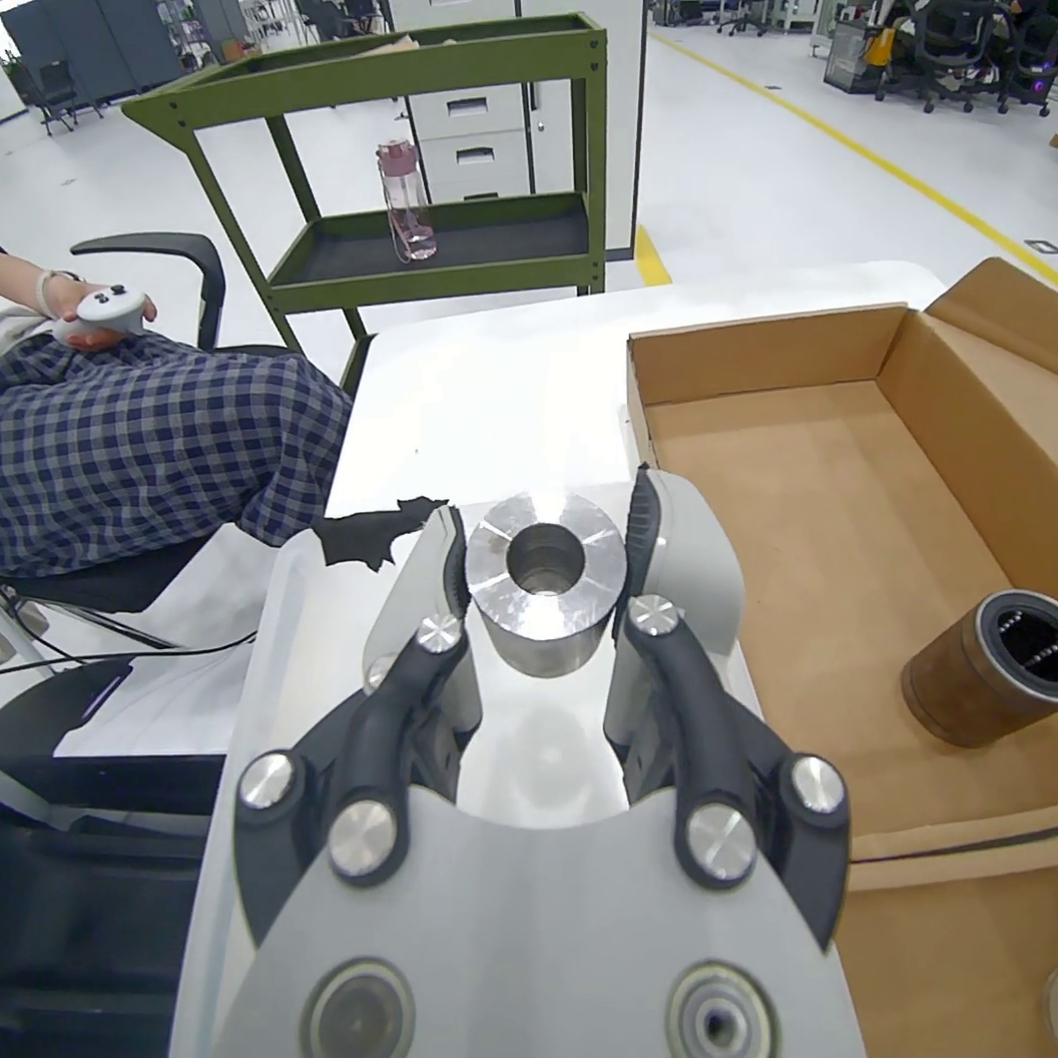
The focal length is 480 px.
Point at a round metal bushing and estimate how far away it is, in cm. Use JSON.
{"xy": [983, 666], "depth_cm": 18.6}
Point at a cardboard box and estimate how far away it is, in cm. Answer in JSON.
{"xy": [889, 464], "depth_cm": 33.2}
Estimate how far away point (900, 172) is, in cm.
222.1
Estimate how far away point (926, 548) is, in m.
0.29
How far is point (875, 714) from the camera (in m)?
0.24
